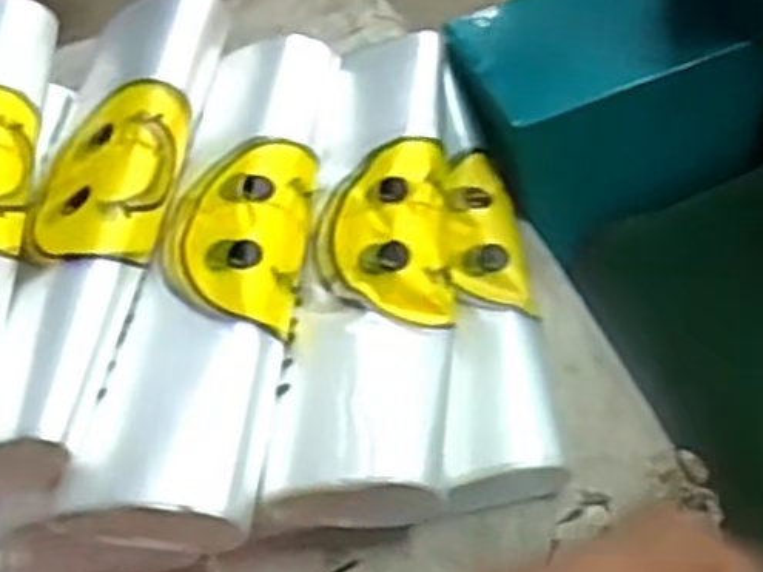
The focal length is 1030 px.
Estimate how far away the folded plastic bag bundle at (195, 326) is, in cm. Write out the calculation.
Endpoints: (326, 44), (134, 548)
Physical span: about 28.3 cm
Span in pixels = sqrt((326 - 134)^2 + (548 - 44)^2) = 539 px
Depth = focal length * physical span / span in pixels = 1030 * 28.3 / 539 = 54.1 cm
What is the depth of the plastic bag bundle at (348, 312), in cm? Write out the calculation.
Endpoints: (383, 42), (348, 529)
Physical span: about 26.9 cm
Span in pixels = sqrt((383 - 348)^2 + (529 - 42)^2) = 488 px
Depth = focal length * physical span / span in pixels = 1030 * 26.9 / 488 = 56.8 cm
